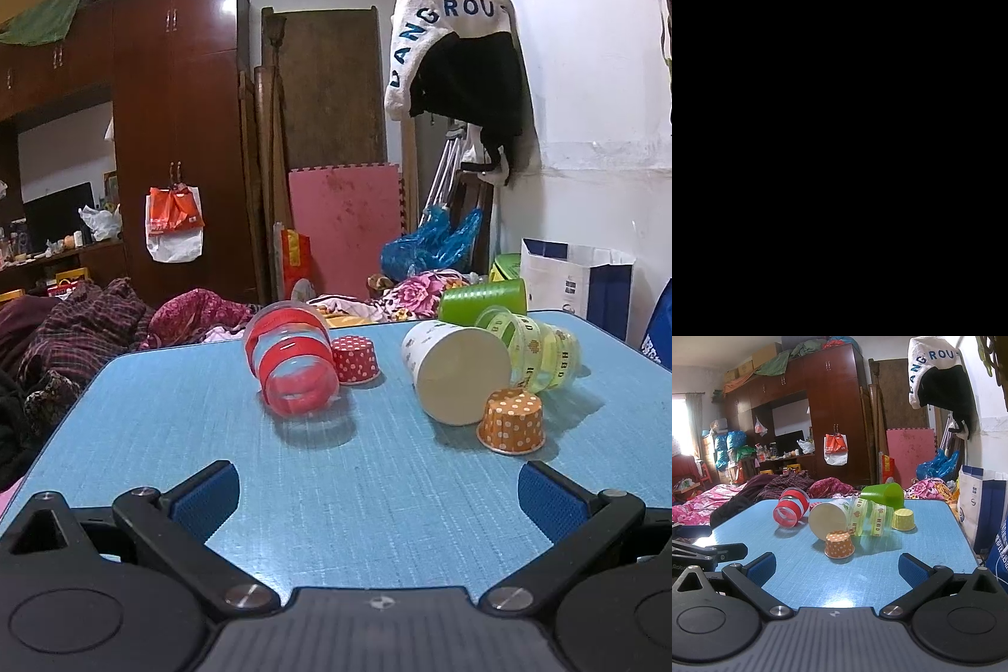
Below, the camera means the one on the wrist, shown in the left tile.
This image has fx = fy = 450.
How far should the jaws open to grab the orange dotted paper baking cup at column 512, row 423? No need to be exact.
44 millimeters
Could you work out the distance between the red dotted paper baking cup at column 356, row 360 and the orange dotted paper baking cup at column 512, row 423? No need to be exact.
151 millimeters
